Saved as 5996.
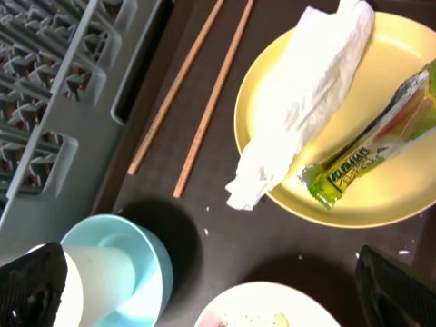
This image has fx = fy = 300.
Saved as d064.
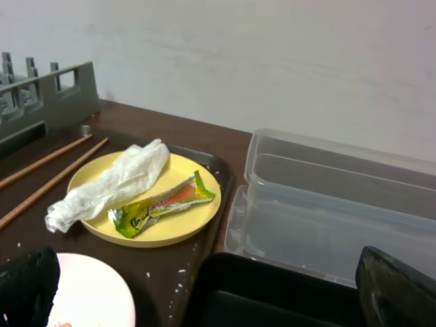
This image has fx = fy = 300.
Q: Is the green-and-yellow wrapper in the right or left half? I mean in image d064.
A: left
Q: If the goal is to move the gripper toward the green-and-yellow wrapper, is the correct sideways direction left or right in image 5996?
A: right
